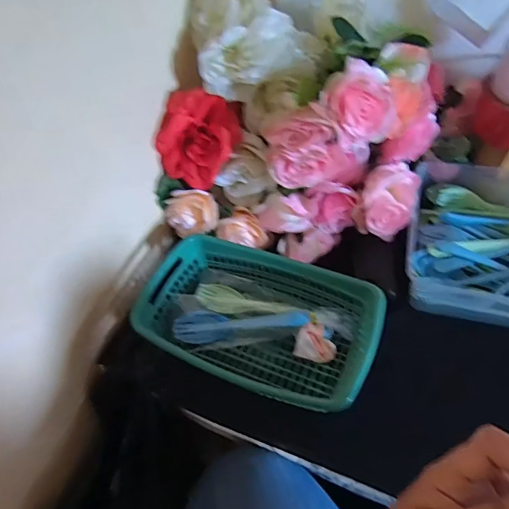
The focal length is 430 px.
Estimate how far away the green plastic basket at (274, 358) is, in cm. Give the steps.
Edge pixels: (144, 286), (374, 357)
True size ~ 26.3 cm
Size in the image = sqrt((374 - 144)**2 + (357 - 286)**2) = 241 px
Depth = focal length * true size / size in the image = 430 * 26.3 / 241 = 46.9 cm
